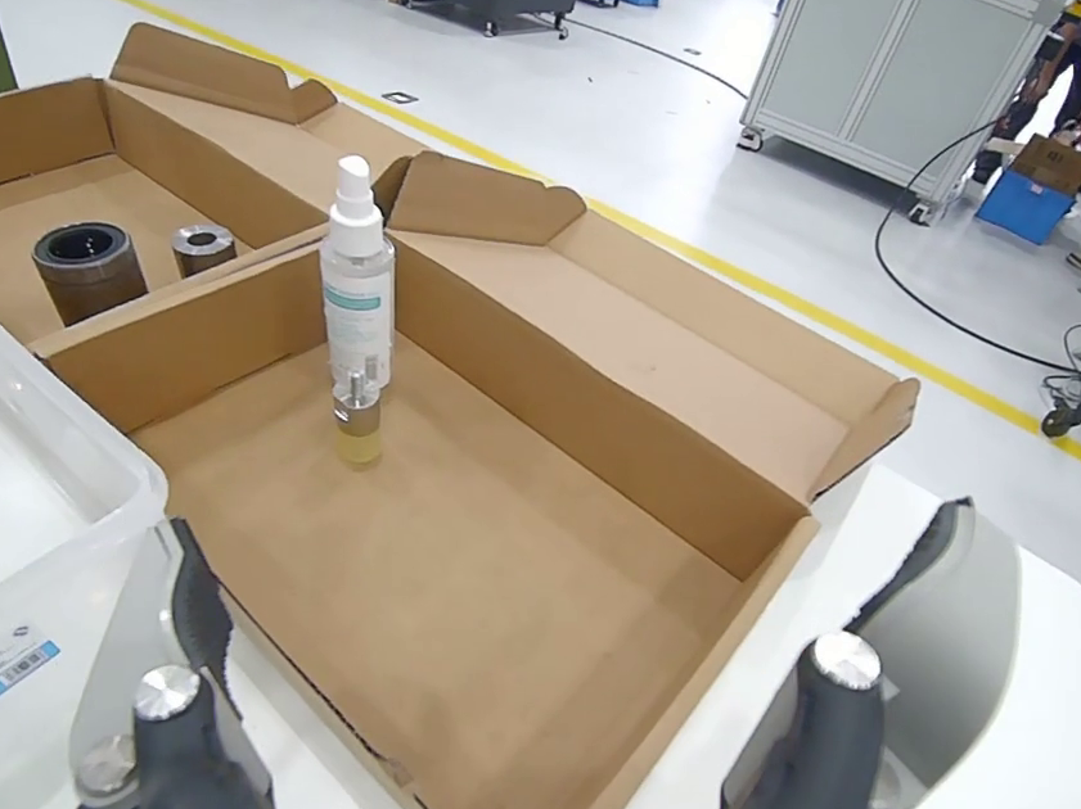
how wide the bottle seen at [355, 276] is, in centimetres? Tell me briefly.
The bottle seen at [355, 276] is roughly 4 cm across.
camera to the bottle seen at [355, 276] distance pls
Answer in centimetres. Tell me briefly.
The bottle seen at [355, 276] lies at roughly 33 cm from the camera.
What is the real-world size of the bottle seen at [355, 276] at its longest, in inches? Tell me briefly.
Lengthwise, the bottle seen at [355, 276] comes in at around 4 in.
